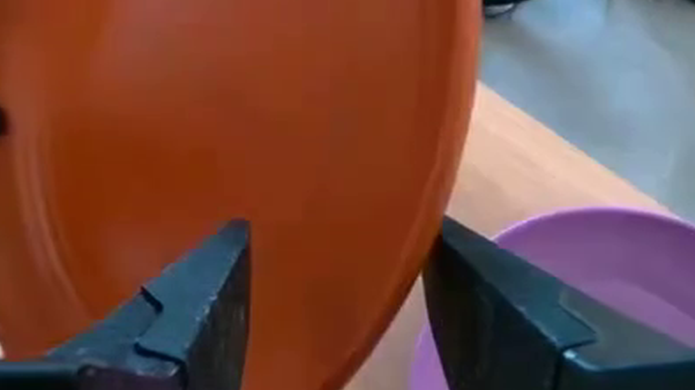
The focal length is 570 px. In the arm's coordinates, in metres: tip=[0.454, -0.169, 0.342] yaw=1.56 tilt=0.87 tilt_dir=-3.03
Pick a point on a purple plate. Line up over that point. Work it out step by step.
Purple plate: pixel (648, 263)
Where the gripper would land: (341, 262)
Offset right in the picture ≈ 0.144 m
Offset up in the picture ≈ 0.048 m
Picture right, in the arm's axes = (cos(yaw), sin(yaw)) = (cos(1.56), sin(1.56)) = (0.011, 1.000)
Picture up, in the arm's axes = (-sin(yaw), cos(yaw)) = (-1.000, 0.011)
Move = offset right * picture right + offset up * picture up = 0.144 * (0.011, 1.000) + 0.048 * (-1.000, 0.011) = (-0.046, 0.145) m
Target = tip + move = (0.454, -0.169) + (-0.046, 0.145) = (0.408, -0.024) m
Length of the move = sqrt((-0.046)^2 + 0.145^2) = 0.152 m
Already lined up (within 0.02 m)? 0.152 >= 0.02, so no
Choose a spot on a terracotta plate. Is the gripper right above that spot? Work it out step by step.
Terracotta plate: pixel (228, 13)
Where the gripper would land: (341, 262)
Offset right in the picture ≈ -0.029 m
Offset up in the picture ≈ 0.077 m
Picture right, in the arm's axes = (cos(yaw), sin(yaw)) = (cos(1.56), sin(1.56)) = (0.011, 1.000)
Picture up, in the arm's axes = (-sin(yaw), cos(yaw)) = (-1.000, 0.011)
Move = offset right * picture right + offset up * picture up = -0.029 * (0.011, 1.000) + 0.077 * (-1.000, 0.011) = (-0.077, -0.028) m
Target = tip + move = (0.454, -0.169) + (-0.077, -0.028) = (0.377, -0.197) m
Length of the move = sqrt((-0.077)^2 + (-0.028)^2) = 0.082 m
Lined up (within 0.02 m)? 0.082 >= 0.02, so no
